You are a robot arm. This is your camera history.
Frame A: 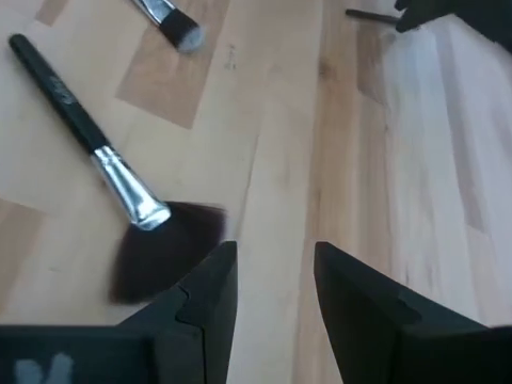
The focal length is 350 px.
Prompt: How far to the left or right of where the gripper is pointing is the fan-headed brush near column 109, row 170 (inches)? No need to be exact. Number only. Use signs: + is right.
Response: -3

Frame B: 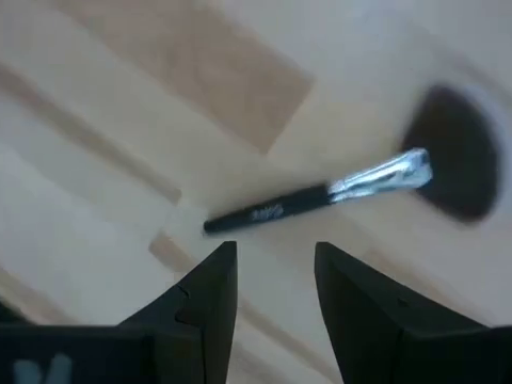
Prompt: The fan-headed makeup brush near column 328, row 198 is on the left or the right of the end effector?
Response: right

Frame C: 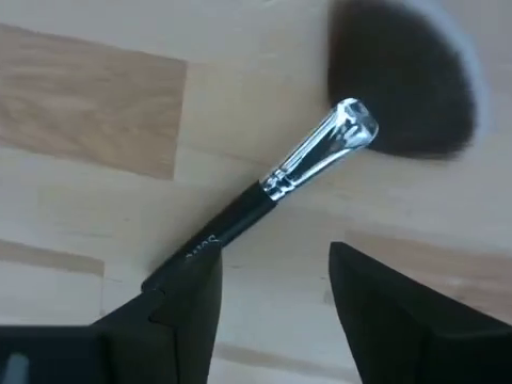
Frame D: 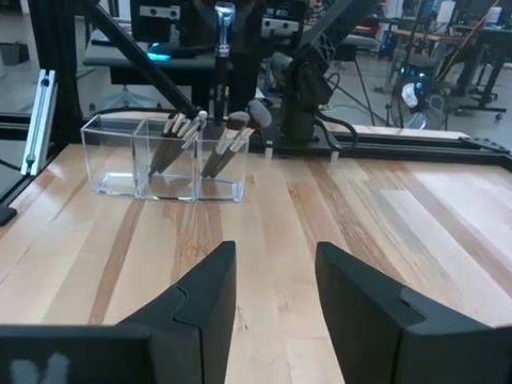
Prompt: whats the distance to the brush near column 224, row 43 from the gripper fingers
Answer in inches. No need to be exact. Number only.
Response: 11

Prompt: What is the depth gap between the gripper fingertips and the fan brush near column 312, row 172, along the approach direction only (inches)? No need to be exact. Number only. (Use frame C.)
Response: 1

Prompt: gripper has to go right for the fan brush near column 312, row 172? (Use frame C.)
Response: Yes

